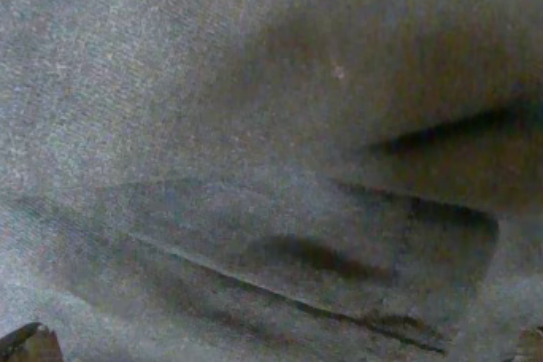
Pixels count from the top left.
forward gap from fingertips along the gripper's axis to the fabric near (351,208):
1.0 inches.
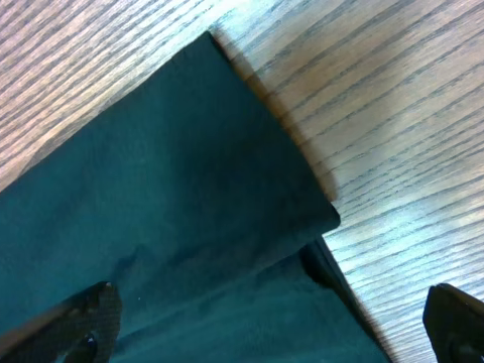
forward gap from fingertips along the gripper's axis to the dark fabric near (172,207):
3.3 inches.
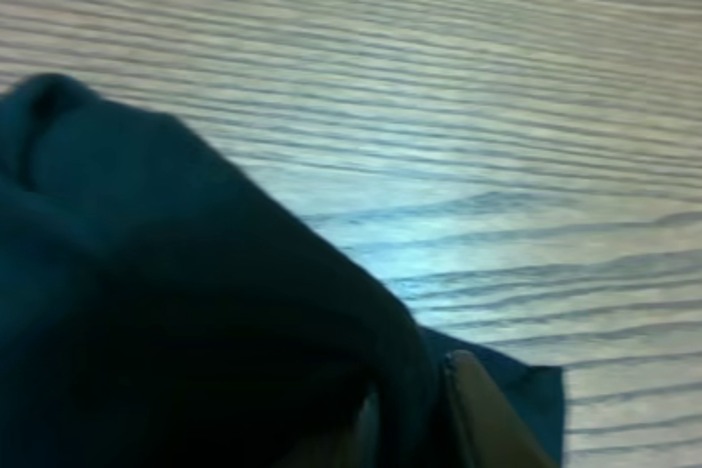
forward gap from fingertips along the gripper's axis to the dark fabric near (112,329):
2.0 inches.
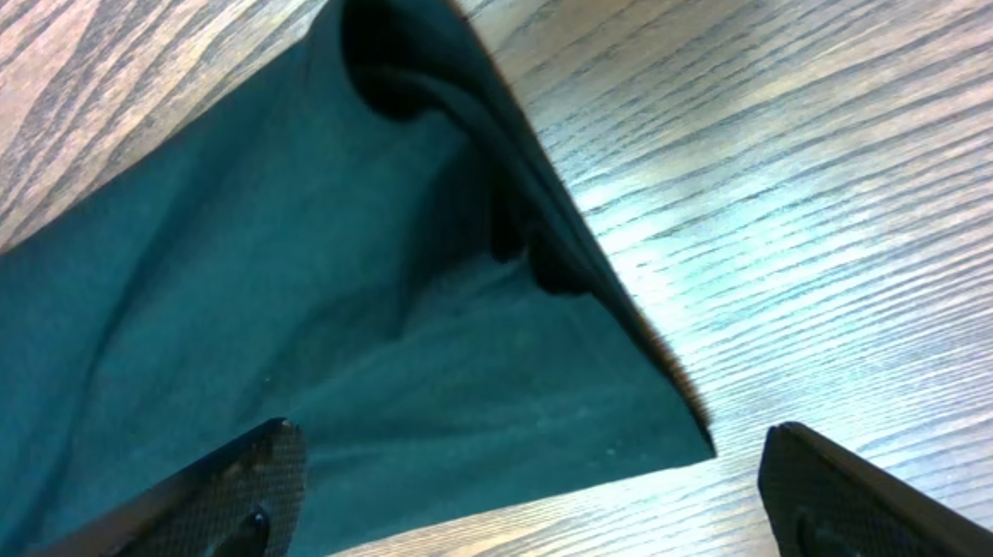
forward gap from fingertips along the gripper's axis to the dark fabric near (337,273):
3.5 inches.
